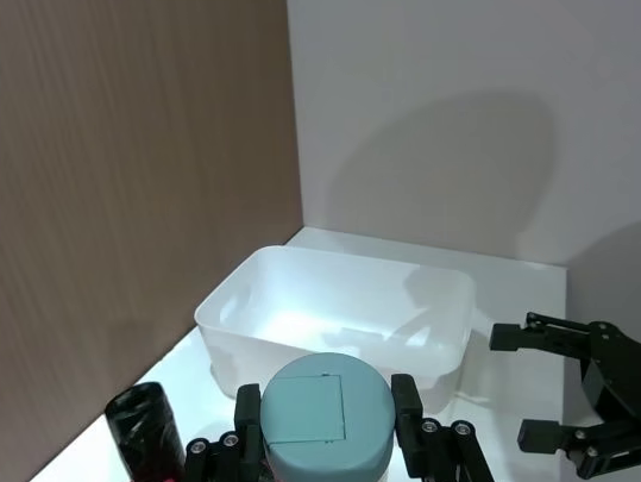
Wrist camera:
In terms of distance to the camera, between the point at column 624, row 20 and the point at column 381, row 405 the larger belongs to the point at column 624, row 20.
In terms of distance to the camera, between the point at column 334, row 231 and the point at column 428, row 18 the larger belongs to the point at column 334, row 231.
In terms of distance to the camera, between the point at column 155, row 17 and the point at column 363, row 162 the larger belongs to the point at column 363, row 162.
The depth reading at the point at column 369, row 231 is 92.8 cm.
